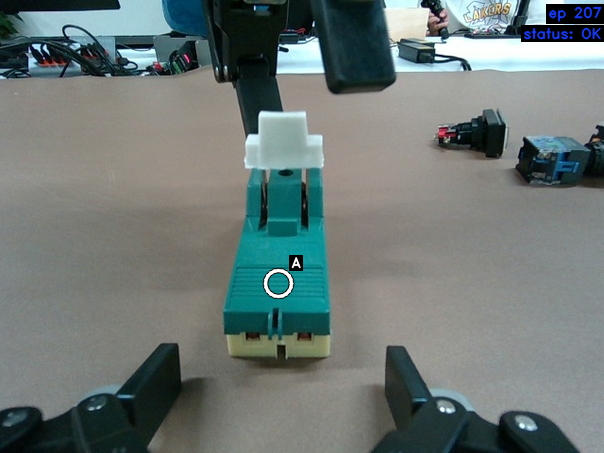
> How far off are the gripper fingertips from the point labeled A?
40 millimetres
